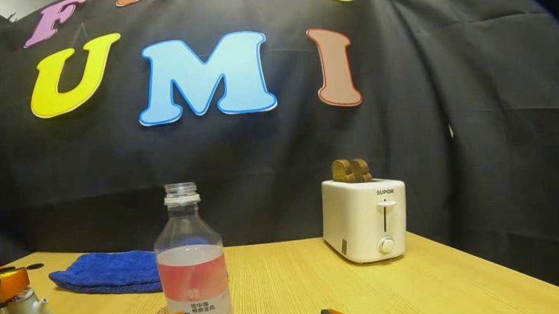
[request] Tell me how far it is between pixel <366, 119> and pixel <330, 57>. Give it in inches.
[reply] 9.6 in
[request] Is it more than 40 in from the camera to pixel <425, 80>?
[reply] nope
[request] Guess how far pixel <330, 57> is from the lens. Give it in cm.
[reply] 73.1 cm
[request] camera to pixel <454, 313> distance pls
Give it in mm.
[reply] 190 mm
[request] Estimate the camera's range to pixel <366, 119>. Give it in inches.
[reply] 28.1 in
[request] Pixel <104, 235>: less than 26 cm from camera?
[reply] nope
